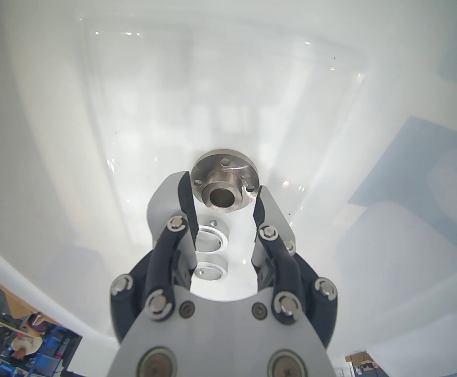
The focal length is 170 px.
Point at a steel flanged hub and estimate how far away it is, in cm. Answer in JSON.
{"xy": [223, 181], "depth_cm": 11.8}
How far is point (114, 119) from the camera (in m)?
0.122
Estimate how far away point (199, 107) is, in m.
0.111
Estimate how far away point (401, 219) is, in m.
0.181
